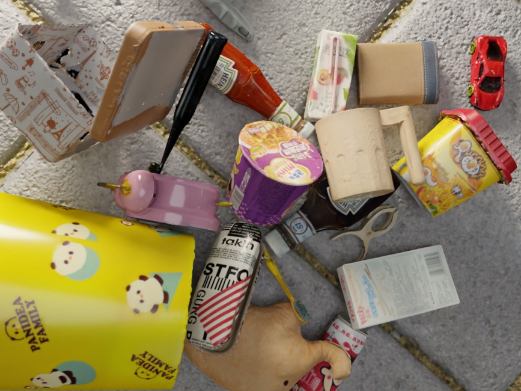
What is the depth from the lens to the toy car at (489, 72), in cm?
78.5
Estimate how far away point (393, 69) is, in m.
0.75
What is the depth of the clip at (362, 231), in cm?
76.7
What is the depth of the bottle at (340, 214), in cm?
75.2
